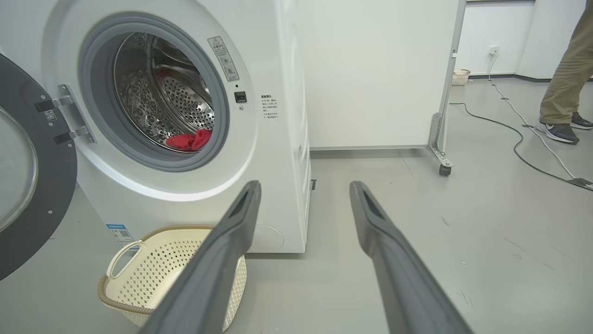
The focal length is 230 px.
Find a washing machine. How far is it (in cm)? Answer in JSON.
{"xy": [122, 66], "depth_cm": 51.5}
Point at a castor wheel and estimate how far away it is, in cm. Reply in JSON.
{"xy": [443, 170], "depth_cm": 90.5}
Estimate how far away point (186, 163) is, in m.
0.510
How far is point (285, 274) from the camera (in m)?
0.600
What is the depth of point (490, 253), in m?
0.587
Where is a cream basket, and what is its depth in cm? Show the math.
Location: (132, 290)
Endpoints: (116, 309), (174, 226)
Apparent size = √((174 − 116)² + (309 − 226)²) = 101 px
Actual size ≈ 21.6 cm
Depth = focal length × actual size ÷ apparent size = 230 × 21.6 ÷ 101 = 49.2 cm
